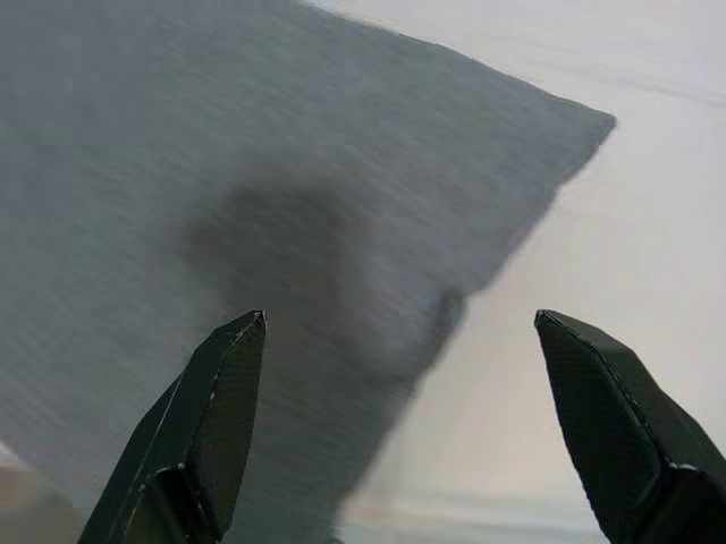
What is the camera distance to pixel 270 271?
0.188 metres

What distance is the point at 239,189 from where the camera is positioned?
19.8 cm

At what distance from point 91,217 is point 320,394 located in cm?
12.3

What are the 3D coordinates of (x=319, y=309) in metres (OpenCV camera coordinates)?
(-0.018, 0.018, 0.187)

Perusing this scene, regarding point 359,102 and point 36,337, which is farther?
point 359,102

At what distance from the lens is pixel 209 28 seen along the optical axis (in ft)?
0.732

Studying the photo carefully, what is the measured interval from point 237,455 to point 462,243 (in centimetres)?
14.1

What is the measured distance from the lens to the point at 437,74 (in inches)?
8.76

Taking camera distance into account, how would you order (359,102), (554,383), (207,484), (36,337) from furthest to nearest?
(359,102), (36,337), (554,383), (207,484)

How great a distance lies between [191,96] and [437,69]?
117mm

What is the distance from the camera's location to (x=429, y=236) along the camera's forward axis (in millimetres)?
200

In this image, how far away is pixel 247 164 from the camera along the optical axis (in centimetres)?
20.1

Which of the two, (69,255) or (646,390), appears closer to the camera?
(646,390)

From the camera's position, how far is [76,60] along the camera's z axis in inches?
8.46

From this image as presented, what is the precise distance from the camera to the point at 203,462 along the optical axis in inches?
2.88

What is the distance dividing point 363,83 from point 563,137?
0.101 metres

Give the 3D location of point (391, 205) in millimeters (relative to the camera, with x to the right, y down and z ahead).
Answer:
(12, -26, 200)

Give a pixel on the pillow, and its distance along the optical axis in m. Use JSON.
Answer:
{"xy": [227, 226], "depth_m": 0.193}
